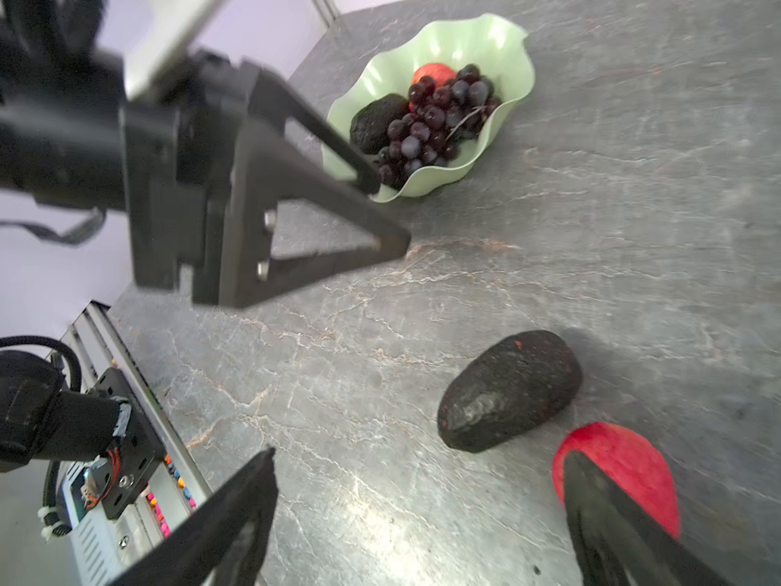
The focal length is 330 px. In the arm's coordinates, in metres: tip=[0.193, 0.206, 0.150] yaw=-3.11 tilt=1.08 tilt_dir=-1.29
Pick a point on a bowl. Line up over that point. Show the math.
Bowl: at (483, 41)
Where the gripper would land: (510, 484)
Offset right in the picture: about 0.043 m (measured in the arm's xy plane; from this camera angle, the point appears left of the landing spot)
Offset up in the picture: about 0.369 m
Picture right, in the arm's axes = (cos(yaw), sin(yaw)) = (cos(-3.11), sin(-3.11)) = (-1.000, -0.032)
Picture up, in the arm's axes = (-sin(yaw), cos(yaw)) = (0.032, -1.000)
Move = offset right * picture right + offset up * picture up = 0.043 * (-1.000, -0.032) + 0.369 * (0.032, -1.000) = (-0.031, -0.370) m
New position = tip + move = (0.193, 0.206) + (-0.031, -0.370) = (0.162, -0.164) m
Distance to move = sqrt((-0.031)^2 + (-0.370)^2) = 0.371 m
Lined up to begin with (within 0.02 m)? 0.371 >= 0.02, so no
